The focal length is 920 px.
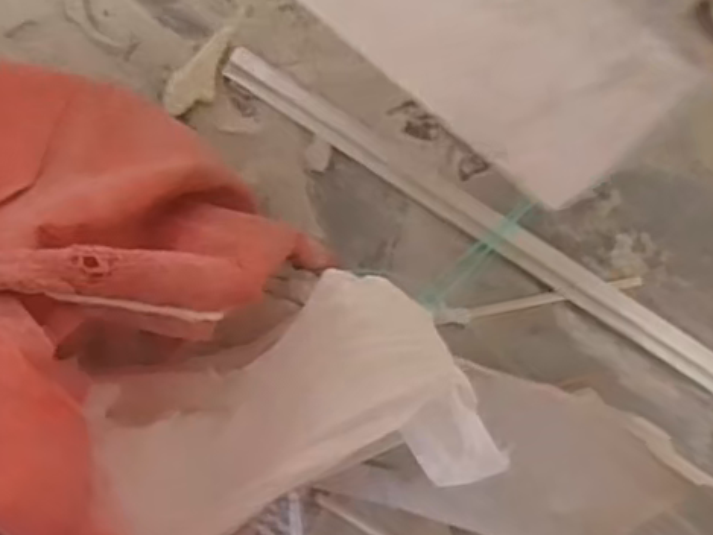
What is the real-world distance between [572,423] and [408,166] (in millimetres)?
166

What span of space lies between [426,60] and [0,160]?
203mm

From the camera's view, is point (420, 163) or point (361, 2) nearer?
point (361, 2)

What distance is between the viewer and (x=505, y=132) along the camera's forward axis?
45.4 centimetres

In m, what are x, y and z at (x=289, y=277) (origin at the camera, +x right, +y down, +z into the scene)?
(-0.035, 0.005, 0.476)

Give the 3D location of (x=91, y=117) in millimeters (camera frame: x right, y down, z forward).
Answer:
(-121, -68, 411)

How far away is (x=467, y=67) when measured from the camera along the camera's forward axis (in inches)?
17.54

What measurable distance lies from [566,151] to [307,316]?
148 mm

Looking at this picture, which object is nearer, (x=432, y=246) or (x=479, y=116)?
(x=479, y=116)

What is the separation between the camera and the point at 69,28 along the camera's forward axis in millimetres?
521

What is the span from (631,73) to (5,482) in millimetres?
324

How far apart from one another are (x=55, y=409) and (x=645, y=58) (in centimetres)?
30.7

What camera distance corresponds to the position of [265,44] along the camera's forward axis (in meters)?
0.529

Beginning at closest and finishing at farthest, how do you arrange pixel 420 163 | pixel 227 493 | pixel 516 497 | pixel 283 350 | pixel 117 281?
pixel 117 281 → pixel 227 493 → pixel 283 350 → pixel 516 497 → pixel 420 163

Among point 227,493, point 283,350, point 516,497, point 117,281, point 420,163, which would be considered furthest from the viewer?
point 420,163

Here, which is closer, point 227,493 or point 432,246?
point 227,493

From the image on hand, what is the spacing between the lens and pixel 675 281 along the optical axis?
560mm

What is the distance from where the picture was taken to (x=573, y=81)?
17.38 inches

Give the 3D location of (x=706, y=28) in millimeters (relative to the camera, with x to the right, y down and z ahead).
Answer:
(152, -105, 419)

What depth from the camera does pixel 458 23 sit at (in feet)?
1.440

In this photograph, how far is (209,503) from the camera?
0.360m

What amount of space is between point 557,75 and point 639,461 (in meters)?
0.197

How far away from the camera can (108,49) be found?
1.724ft
